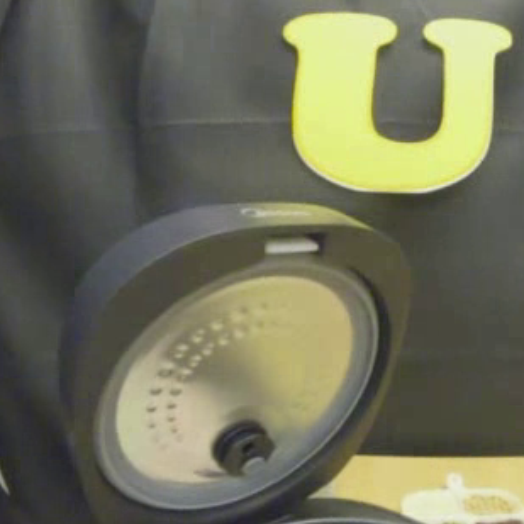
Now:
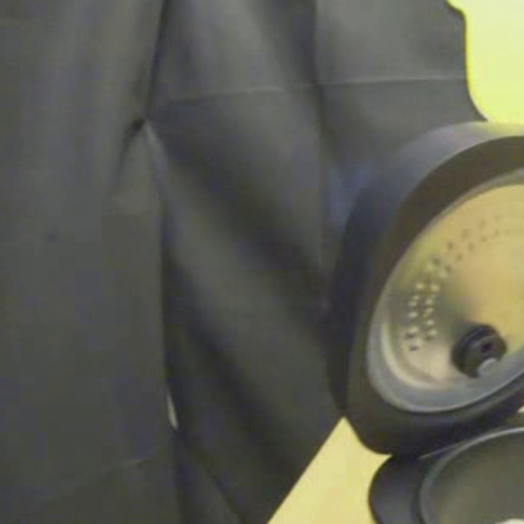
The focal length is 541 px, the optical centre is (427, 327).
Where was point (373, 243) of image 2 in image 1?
[84, 347]
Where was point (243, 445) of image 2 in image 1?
[67, 501]
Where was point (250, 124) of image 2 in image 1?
[66, 165]
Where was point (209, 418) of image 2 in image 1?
[32, 474]
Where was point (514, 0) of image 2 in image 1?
[353, 36]
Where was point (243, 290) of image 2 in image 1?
[55, 343]
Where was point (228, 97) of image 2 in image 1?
[48, 135]
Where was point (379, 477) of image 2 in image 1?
out of view
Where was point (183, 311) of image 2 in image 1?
[0, 363]
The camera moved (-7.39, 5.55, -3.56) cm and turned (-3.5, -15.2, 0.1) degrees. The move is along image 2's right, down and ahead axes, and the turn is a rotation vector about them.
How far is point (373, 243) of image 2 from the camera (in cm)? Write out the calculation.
Same point in image 1: (84, 347)
Lens distortion: too large to triangulate
Depth ≈ 29.8 cm
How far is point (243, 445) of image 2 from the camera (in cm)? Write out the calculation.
Same point in image 1: (67, 501)
Lens distortion: too large to triangulate
Depth ≈ 103.4 cm
